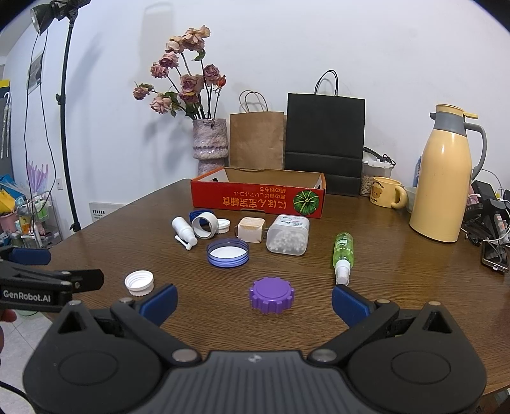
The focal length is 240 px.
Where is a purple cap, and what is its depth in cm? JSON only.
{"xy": [270, 294], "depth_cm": 26.7}
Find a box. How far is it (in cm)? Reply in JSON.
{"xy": [271, 191], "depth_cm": 53.6}
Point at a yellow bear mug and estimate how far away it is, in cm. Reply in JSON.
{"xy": [388, 193], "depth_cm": 62.0}
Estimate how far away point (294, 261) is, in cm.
36.7
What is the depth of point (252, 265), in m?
0.356
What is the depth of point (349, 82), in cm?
68.1
